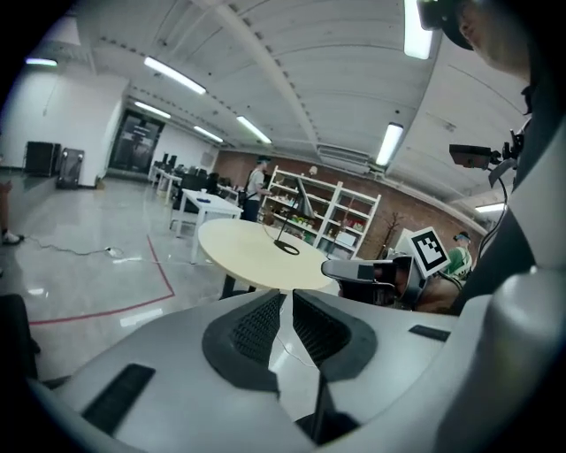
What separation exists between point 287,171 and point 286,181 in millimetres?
399

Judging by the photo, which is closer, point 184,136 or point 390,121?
point 390,121

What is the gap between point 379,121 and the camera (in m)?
1.521

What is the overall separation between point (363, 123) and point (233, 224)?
2623 mm

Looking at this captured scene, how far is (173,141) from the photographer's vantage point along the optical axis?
3608 millimetres

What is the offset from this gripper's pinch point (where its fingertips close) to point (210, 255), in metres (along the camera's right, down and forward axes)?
(-0.324, 0.070, 0.411)

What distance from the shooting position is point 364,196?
2744 millimetres

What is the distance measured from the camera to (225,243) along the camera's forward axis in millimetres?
679

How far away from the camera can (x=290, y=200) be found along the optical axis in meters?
3.805

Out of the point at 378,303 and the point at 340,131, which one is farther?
the point at 340,131

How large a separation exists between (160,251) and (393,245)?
14.103 feet

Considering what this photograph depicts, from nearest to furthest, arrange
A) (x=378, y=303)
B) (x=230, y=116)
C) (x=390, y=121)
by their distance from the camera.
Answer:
(x=378, y=303), (x=390, y=121), (x=230, y=116)

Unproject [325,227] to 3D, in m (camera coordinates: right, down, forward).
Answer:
(1.010, 0.032, 3.183)

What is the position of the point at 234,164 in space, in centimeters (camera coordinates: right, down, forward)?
(-208.4, -265.6, 515.8)

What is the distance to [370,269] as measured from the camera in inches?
5.90

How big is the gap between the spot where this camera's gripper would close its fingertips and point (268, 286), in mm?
414

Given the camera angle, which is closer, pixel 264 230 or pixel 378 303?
pixel 378 303

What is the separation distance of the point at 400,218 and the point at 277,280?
3879mm

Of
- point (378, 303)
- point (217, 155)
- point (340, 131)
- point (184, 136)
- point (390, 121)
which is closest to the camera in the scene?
point (378, 303)

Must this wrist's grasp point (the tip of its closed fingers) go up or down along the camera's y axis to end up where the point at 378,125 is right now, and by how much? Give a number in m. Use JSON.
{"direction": "up", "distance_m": 1.750}

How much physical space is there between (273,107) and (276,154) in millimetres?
2298

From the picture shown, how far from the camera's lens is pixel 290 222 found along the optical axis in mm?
3700

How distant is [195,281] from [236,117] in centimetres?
393.4

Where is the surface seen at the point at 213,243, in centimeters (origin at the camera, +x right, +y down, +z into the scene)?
(-35.7, 8.8, 62.6)

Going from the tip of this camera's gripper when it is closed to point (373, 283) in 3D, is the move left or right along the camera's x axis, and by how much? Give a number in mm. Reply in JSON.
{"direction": "right", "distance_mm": 108}

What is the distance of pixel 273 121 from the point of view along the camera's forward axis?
110.46 inches

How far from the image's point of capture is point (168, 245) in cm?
143.6
